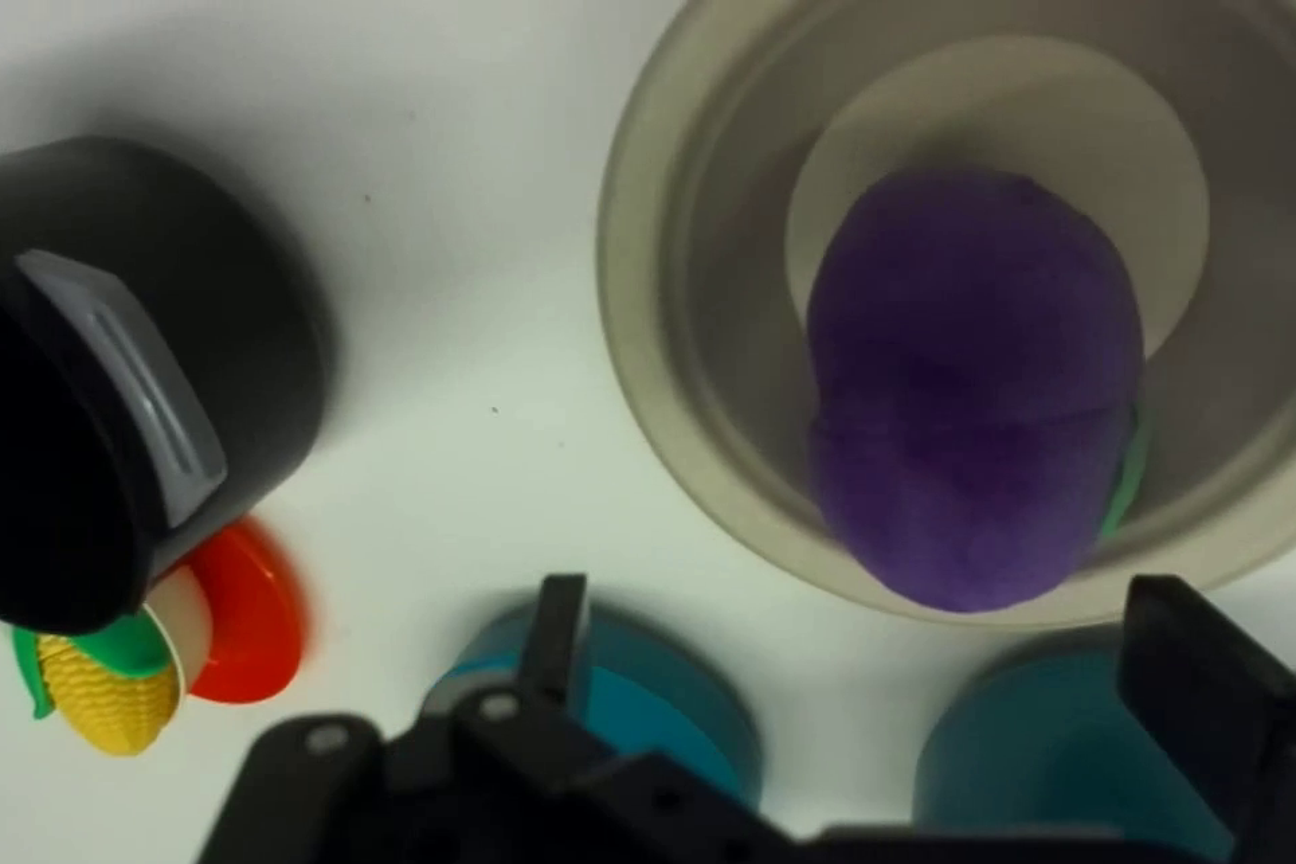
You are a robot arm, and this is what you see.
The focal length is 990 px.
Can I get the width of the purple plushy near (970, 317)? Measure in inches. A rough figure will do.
~2 inches

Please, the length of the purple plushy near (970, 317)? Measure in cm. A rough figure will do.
~8 centimeters

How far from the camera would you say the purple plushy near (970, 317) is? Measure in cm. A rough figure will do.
~16 centimeters

